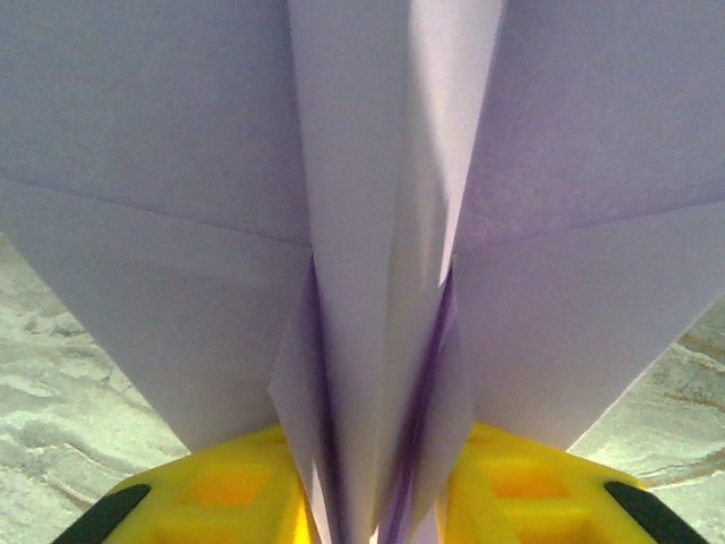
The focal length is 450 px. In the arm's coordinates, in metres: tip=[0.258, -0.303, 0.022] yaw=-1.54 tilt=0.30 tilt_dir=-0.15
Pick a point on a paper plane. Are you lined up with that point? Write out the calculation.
Paper plane: pixel (169, 147)
Where the gripper would land: (374, 439)
Gap right in the picture ≈ -0.039 m
Gap up in the picture ≈ 0.060 m
Picture right, in the arm's axes = (cos(yaw), sin(yaw)) = (cos(-1.54), sin(-1.54)) = (0.031, -1.000)
Picture up, in the arm's axes = (-sin(yaw), cos(yaw)) = (1.000, 0.031)
Move = gap right × picture right + gap up × picture up = -0.039 × (0.031, -1.000) + 0.060 × (1.000, 0.031) = (0.059, 0.041) m
New position = tip + move = (0.258, -0.303) + (0.059, 0.041) = (0.317, -0.262) m
Length of the move = √(0.059² + 0.041²) = 0.072 m
Lined up (within 0.02 m)? 0.072 ≥ 0.02, so no
